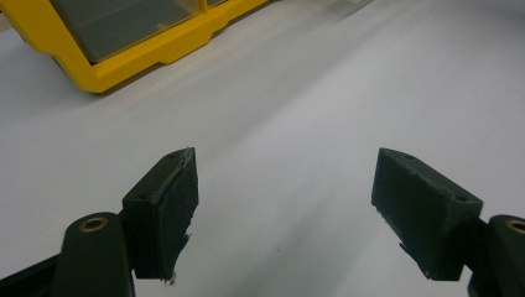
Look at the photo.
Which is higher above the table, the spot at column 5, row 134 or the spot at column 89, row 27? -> the spot at column 89, row 27
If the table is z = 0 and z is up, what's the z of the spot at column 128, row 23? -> 4.4 centimetres
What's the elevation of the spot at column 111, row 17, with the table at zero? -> 5.4 centimetres
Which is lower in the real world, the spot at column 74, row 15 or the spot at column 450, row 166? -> the spot at column 450, row 166
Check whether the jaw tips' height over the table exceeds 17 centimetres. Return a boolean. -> false
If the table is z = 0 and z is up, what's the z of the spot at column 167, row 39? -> 2.4 centimetres
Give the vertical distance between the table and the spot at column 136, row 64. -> 1.8 centimetres
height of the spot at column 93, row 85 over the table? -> 2.0 centimetres
